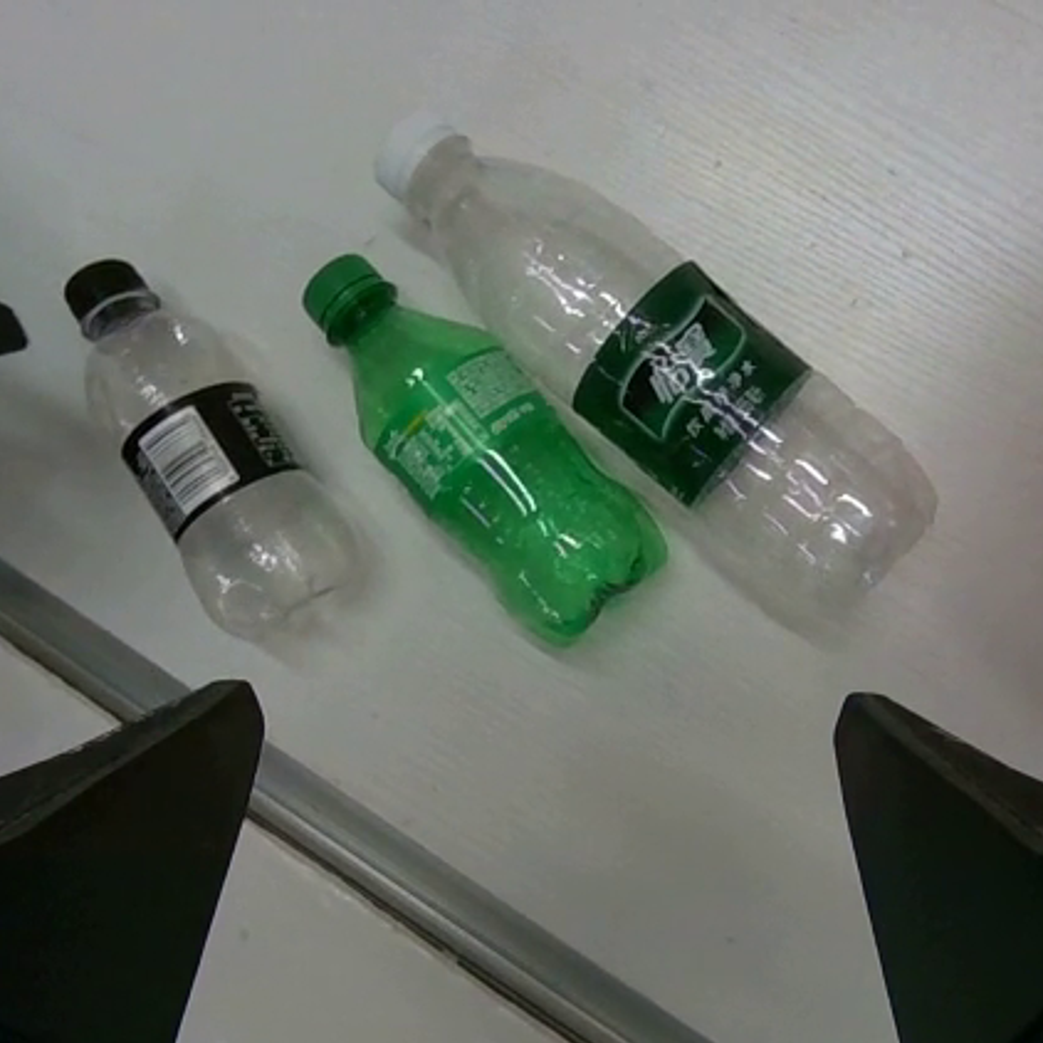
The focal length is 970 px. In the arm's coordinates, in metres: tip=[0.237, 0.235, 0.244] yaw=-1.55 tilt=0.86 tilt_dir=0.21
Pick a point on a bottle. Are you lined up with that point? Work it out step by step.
Bottle: pixel (468, 433)
Where the gripper would land if it went straight down: (696, 624)
Gap right in the picture ≈ -0.072 m
Gap up in the picture ≈ 0.068 m
Picture right, in the arm's axes = (cos(yaw), sin(yaw)) = (cos(-1.55), sin(-1.55)) = (0.021, -1.000)
Picture up, in the arm's axes = (-sin(yaw), cos(yaw)) = (1.000, 0.021)
Move = gap right * picture right + gap up * picture up = -0.072 * (0.021, -1.000) + 0.068 * (1.000, 0.021) = (0.066, 0.073) m
Goal = tip + move = (0.237, 0.235) + (0.066, 0.073) = (0.303, 0.308) m
Length of the move = sqrt(0.066^2 + 0.073^2) = 0.098 m
Lined up (within 0.02 m)? 0.098 >= 0.02, so no
